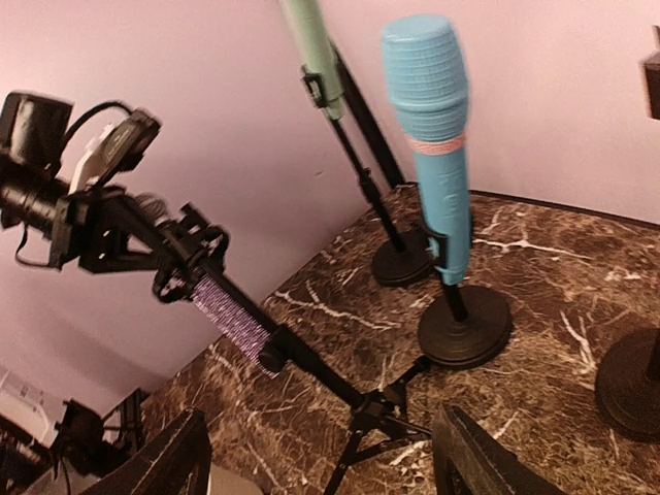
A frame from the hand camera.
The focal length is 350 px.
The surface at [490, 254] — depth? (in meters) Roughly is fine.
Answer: 0.44 m
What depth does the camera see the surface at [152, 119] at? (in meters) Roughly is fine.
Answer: 0.25 m
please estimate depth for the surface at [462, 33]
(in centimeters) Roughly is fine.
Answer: 40 cm
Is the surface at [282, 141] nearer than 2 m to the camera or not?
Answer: yes
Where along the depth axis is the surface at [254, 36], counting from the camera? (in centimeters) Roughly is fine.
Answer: 59 cm
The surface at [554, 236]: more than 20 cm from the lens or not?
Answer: yes
